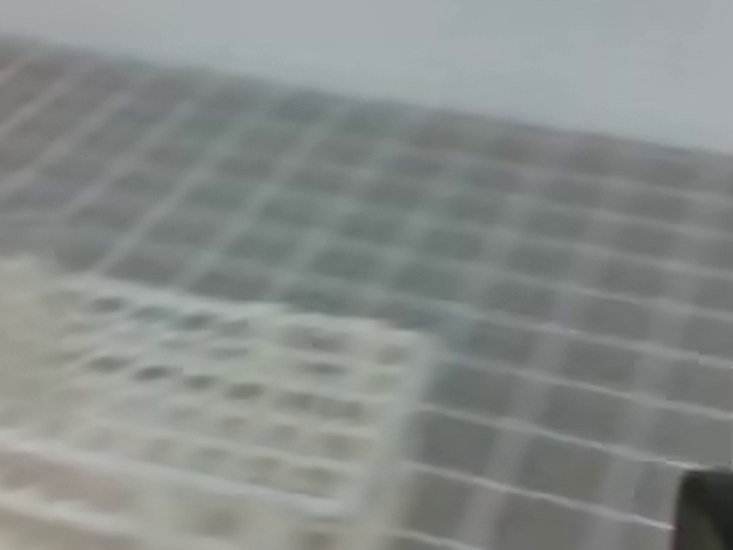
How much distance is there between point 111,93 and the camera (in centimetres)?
80.4

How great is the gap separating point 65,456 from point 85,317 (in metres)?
0.082

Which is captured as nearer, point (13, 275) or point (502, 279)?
point (13, 275)

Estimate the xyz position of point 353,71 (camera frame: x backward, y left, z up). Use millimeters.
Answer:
(-806, 9, 133)

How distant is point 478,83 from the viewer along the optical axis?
2.545 feet

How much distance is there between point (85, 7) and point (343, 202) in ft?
0.927

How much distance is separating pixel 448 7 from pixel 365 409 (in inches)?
15.55

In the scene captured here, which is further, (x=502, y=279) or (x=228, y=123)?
(x=228, y=123)

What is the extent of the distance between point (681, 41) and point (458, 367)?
271 millimetres

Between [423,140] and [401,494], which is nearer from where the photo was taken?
[401,494]

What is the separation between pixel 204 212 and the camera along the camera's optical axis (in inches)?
26.69

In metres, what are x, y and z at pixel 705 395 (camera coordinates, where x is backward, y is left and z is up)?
(-0.548, -0.148, -0.053)

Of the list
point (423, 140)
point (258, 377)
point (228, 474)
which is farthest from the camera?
point (423, 140)

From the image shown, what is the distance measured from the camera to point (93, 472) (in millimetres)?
409

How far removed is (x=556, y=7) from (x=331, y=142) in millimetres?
153

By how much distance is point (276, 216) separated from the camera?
675 mm

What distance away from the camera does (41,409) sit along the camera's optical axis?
429 mm

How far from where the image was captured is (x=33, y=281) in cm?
50.3

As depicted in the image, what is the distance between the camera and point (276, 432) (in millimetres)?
420

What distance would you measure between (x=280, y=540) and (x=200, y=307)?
0.123 m

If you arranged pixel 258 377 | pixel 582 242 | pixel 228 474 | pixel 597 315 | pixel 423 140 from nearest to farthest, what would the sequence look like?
pixel 228 474
pixel 258 377
pixel 597 315
pixel 582 242
pixel 423 140

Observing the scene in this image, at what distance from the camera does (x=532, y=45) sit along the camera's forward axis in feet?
2.459

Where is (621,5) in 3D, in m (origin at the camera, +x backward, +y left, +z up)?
(-0.718, -0.145, 0.154)
